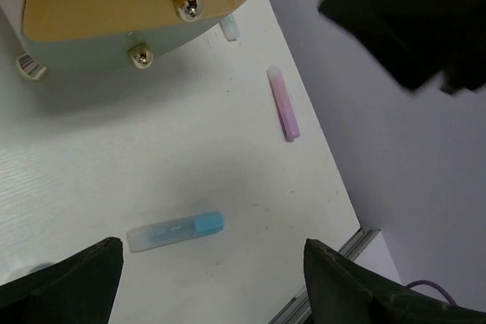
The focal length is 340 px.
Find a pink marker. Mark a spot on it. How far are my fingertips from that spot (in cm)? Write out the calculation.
Where the fingertips would meet: at (211, 246), depth ≈ 14.9 cm
Pink marker: at (286, 113), depth ≈ 52.6 cm
Forward = object depth − fingertip depth = 52.6 − 14.9 = 37.7 cm
Right of the fingertips ≈ 10.3 cm
Down from the fingertips ≈ -16.3 cm
Total distance = √(forward² + right² + down²) = √(37.7² + 10.3² + (-16.3)²) = 42.3 cm
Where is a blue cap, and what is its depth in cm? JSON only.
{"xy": [209, 222], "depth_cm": 38.8}
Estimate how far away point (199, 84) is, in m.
0.437
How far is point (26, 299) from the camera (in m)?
0.080
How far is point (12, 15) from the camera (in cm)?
21.5
